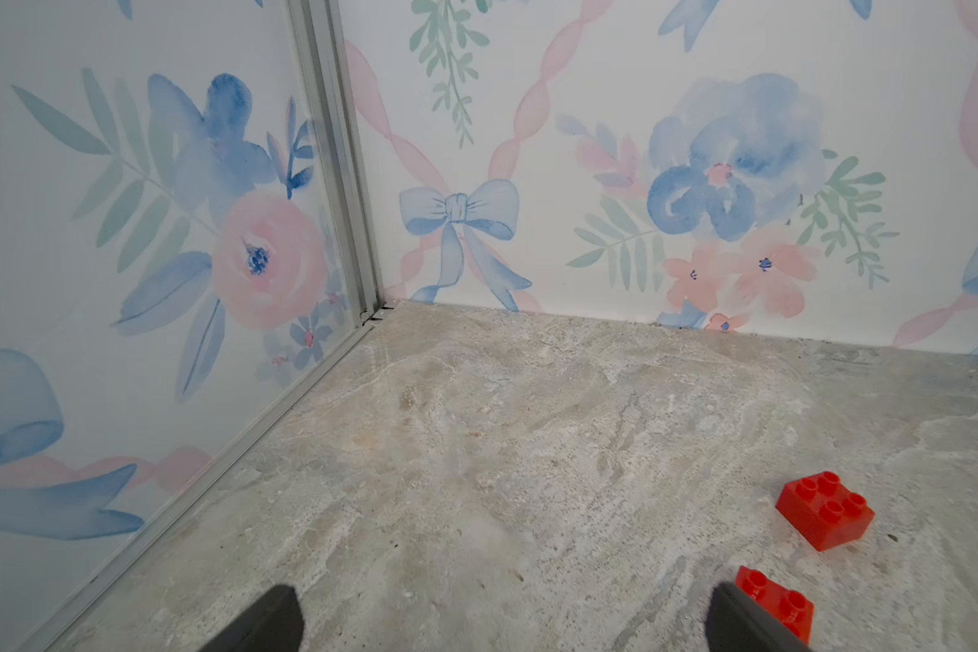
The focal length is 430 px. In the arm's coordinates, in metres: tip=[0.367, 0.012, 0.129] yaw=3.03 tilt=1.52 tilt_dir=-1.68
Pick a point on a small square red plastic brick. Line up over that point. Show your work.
Small square red plastic brick: at (826, 513)
Going straight down, the gripper lands: below the picture
Offset right in the picture ≈ 0.173 m
Offset up in the picture ≈ 0.105 m
Picture right, in the arm's axes = (cos(yaw), sin(yaw)) = (cos(3.03), sin(3.03)) = (-0.994, 0.111)
Picture up, in the arm's axes = (-sin(yaw), cos(yaw)) = (-0.111, -0.994)
Move = offset right · picture right + offset up · picture up = 0.173 · (-0.994, 0.111) + 0.105 · (-0.111, -0.994) = (-0.184, -0.085) m
New position = tip + move = (0.367, 0.012) + (-0.184, -0.085) = (0.183, -0.073) m
Length of the move = √((-0.184)² + (-0.085)²) = 0.203 m
Lined up before moving (within 0.02 m)? 0.203 ≥ 0.02, so no
